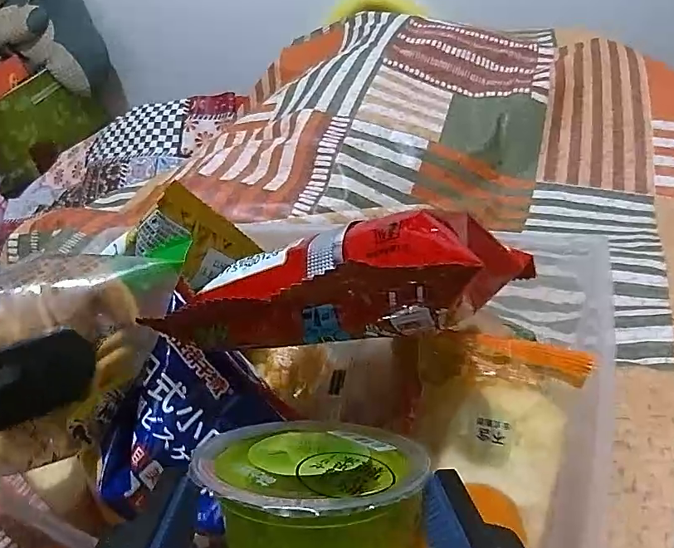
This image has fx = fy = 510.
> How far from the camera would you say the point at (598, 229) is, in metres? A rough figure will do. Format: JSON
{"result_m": 0.40}
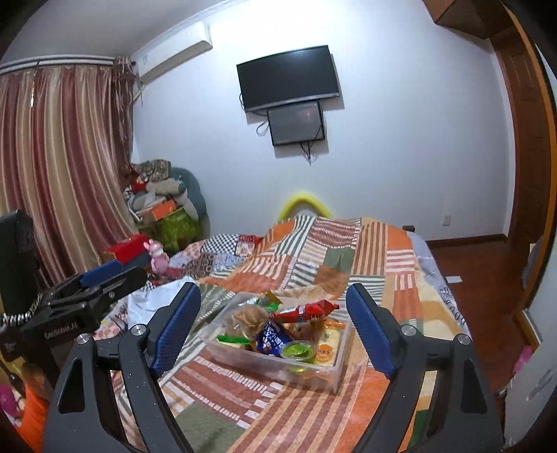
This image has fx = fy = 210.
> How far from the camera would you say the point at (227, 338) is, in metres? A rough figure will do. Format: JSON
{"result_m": 0.31}
